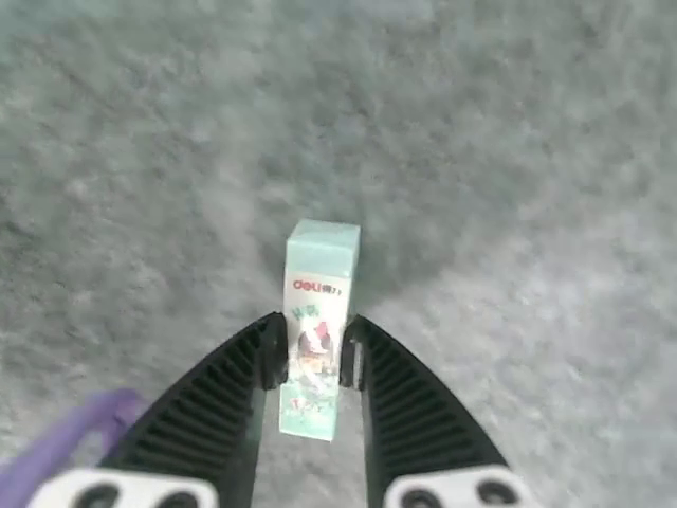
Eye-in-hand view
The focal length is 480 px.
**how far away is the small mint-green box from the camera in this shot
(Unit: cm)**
Depth: 10.9 centimetres.

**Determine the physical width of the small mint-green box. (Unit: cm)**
I'd put it at 1.5 centimetres.

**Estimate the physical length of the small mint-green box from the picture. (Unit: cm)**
5.9 centimetres or so.

